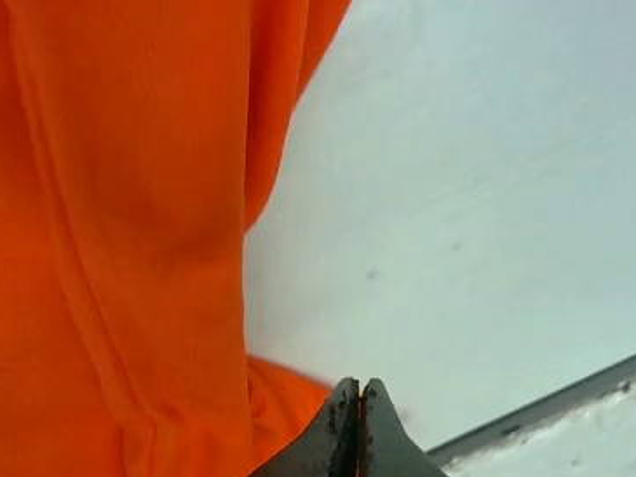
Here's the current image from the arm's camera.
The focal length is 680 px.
Find the distance between the cloth at [84, 202] and the camera. (in cm)
18.2 centimeters.
What is the Euclidean distance between the spot at [222, 136] and the cloth at [84, 202], in cm?
4.1 centimeters.
Give me the range from the camera to the spot at [572, 51]. (in cm)
20.8 centimeters.
depth from camera for the spot at [311, 357]
(in cm)
26.0 centimeters.
I need to know if the spot at [602, 107] is closer than 39 centimeters to the camera. Answer yes or no.
Yes.
